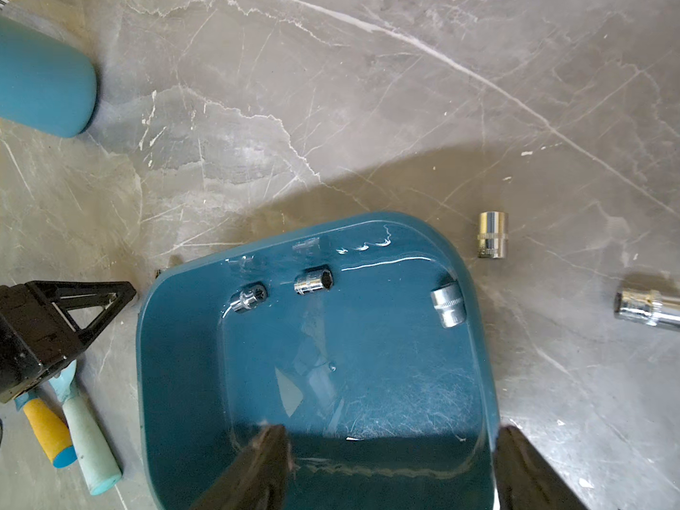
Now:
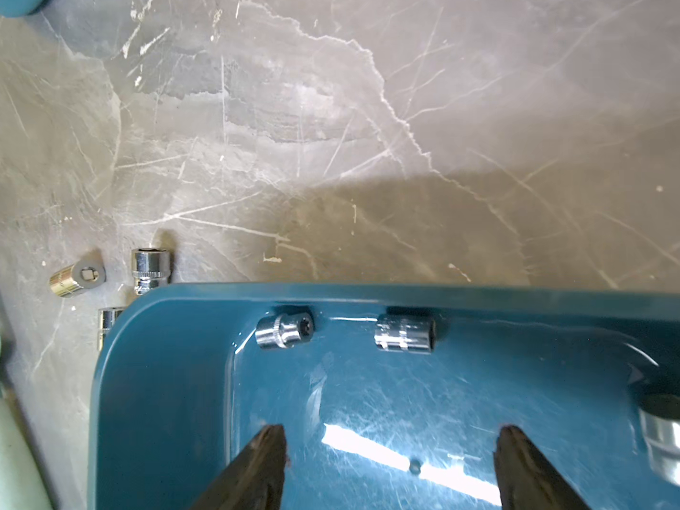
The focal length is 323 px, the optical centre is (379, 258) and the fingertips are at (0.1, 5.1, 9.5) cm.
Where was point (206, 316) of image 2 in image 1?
[199, 291]
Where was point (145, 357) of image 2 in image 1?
[164, 324]
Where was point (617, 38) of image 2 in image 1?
[403, 89]
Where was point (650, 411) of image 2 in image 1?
[433, 290]
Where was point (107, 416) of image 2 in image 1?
[146, 372]
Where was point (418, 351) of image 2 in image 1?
[320, 291]
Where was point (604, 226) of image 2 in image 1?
[411, 195]
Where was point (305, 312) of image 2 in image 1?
[258, 284]
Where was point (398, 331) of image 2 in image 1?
[305, 281]
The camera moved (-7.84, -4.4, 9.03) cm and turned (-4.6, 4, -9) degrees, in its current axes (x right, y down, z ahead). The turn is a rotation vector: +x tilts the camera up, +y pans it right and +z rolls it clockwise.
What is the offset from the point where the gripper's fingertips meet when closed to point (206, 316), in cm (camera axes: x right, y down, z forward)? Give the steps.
Match in image 1: (199, 291)
Lens distortion: small
Corrected for the turn = (199, 291) rotated by (4.6, -4, 9) degrees = (168, 234)
Shift in y = 234 - 316 = -82 px
Pixels from centre = 234 - 258 = -24 px
Depth = (focal length * move down - pixels from centre * move ahead) / shift = (323 * (-4.4) - (-24) * 9.03) / (-82) = (-1421.2 - (-216.72)) / (-82) = -1204.48 / (-82) = 14.7 cm
Right of the camera = (x - centre x) * depth / focal length = (206 - 379) * 14.7 / 323 = -7.9 cm
Down from the camera = (y - centre y) * depth / focal length = (316 - 258) * 14.7 / 323 = 2.6 cm
From the fingertips = (right, down, depth) - fingertips = (-7.9, 2.6, 14.7) - (0.1, 5.1, 9.5) = (-8.0, -2.5, 5.2) cm
Would closing now pinch that exact spot? no
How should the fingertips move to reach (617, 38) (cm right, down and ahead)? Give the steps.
Match in image 1: (403, 89)
Lens distortion: small
Corrected for the turn = (403, 89) rotated by (4.6, -4, 9) degrees = (410, 60)
Shift in x = 410 - 617 = -207 px
Pixels from centre = 410 - 379 = 31 px
Depth = (focal length * move right - pixels from centre * move ahead) / shift = (323 * (-7.84) - 31 * 9.03) / (-207) = (-2532.32 - 279.93) / (-207) = -2812.25 / (-207) = 13.6 cm
Right of the camera ≈ 10.0 cm
Down from the camera ≈ -8.7 cm
From the fingertips = (right, down, depth) - fingertips = (10.0, -8.7, 13.6) - (0.1, 5.1, 9.5) = (9.9, -13.8, 4.1) cm
Would closing now pinch that exact spot? no
